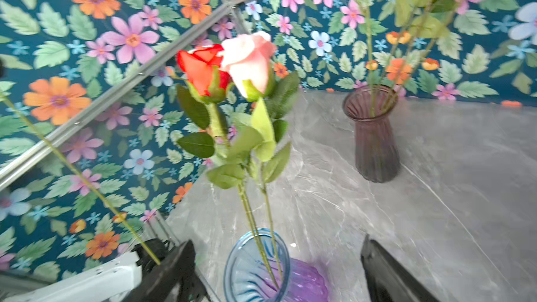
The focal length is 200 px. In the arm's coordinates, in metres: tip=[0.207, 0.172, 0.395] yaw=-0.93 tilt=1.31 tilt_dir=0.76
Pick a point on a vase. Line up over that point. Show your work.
Vase: pixel (297, 300)
Where the gripper would land: below the image
Gap right in the image ≈ -0.095 m
Gap up in the image ≈ 0.036 m
Image right, in the arm's axes = (cos(yaw), sin(yaw)) = (cos(-0.93), sin(-0.93)) = (0.598, -0.802)
Image up, in the arm's axes = (-sin(yaw), cos(yaw)) = (0.802, 0.598)
Move = gap right * image right + gap up * image up = -0.095 * (0.598, -0.802) + 0.036 * (0.802, 0.598) = (-0.028, 0.098) m
Goal = tip + move = (0.207, 0.172) + (-0.028, 0.098) = (0.179, 0.270) m
Length of the move = sqrt((-0.028)^2 + 0.098^2) = 0.102 m
Lined up to begin with (within 0.02 m)? 0.102 >= 0.02, so no
